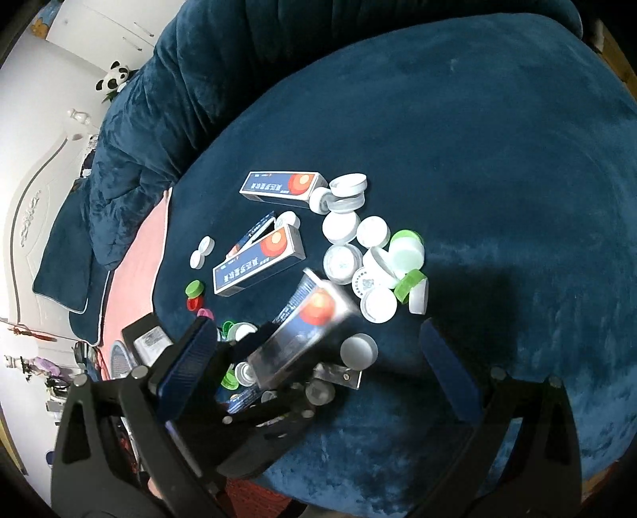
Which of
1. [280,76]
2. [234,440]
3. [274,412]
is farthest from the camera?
[280,76]

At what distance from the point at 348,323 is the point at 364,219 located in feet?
0.324

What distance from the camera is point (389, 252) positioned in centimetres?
19.8

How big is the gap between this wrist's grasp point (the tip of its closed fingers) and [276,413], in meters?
0.071

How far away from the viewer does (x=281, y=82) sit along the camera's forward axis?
0.383 metres

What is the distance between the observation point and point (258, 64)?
34.3 cm

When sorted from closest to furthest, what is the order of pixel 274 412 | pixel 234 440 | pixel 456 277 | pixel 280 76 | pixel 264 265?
pixel 234 440, pixel 274 412, pixel 456 277, pixel 264 265, pixel 280 76

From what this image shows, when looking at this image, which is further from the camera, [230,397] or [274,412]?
[230,397]

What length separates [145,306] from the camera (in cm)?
44.3

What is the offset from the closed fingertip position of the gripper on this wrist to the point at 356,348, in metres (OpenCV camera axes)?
(0.033, 0.042, 0.071)

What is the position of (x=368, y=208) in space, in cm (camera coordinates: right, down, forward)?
(5.2, -5.0, 24.3)

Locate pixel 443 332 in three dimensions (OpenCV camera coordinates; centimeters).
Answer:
(5.4, 3.2, 9.1)

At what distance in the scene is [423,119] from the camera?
0.232 m

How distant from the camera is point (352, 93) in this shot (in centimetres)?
29.2

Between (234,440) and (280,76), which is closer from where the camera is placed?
(234,440)

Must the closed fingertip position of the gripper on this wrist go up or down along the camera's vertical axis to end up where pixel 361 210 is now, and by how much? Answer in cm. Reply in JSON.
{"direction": "up", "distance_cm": 8.5}

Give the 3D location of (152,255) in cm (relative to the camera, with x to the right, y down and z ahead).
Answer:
(-39.2, -0.5, 48.6)

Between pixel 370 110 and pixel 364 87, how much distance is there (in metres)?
0.055

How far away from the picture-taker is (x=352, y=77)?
0.983 feet

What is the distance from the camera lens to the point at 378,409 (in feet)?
0.627

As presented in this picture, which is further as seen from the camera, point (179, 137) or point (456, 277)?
point (179, 137)

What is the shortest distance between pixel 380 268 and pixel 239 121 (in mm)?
415

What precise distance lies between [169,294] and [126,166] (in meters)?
0.374

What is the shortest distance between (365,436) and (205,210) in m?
0.416

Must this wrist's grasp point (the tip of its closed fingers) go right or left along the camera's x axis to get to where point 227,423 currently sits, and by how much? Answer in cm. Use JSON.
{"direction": "left", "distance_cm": 5.1}

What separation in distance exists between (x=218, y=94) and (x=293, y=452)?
58.4 centimetres

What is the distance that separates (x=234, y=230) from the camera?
13.38 inches
